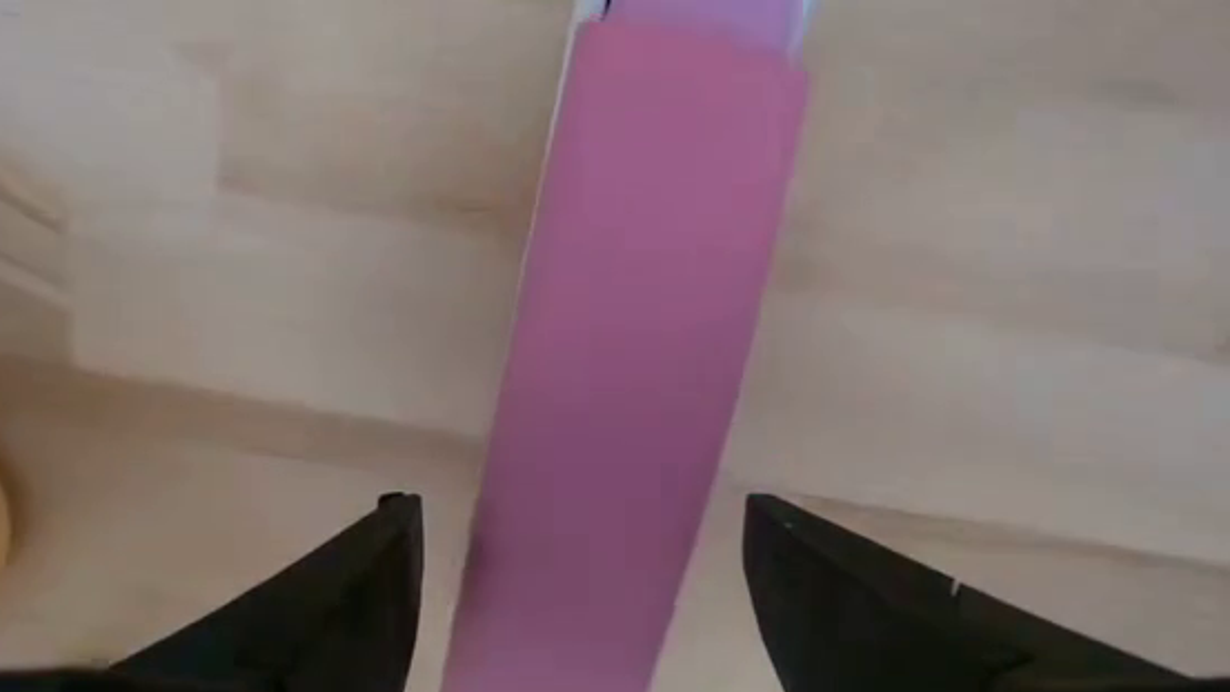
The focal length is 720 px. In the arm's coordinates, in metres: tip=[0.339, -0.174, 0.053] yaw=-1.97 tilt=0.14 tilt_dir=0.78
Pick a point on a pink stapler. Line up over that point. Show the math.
Pink stapler: pixel (630, 334)
Spot straight below the gripper: (590, 532)
Offset right in the image ≈ 0.006 m
Offset up in the image ≈ 0.031 m
Image right, in the arm's axes = (cos(yaw), sin(yaw)) = (cos(-1.97), sin(-1.97)) = (-0.389, -0.921)
Image up, in the arm's axes = (-sin(yaw), cos(yaw)) = (0.921, -0.389)
Move = offset right × image right + offset up × image up = 0.006 × (-0.389, -0.921) + 0.031 × (0.921, -0.389) = (0.026, -0.018) m
Target = tip + move = (0.339, -0.174) + (0.026, -0.018) = (0.365, -0.192) m
Distance to move = √(0.026² + (-0.018)²) = 0.032 m
Lined up to begin with (within 0.02 m)? 0.032 ≥ 0.02, so no
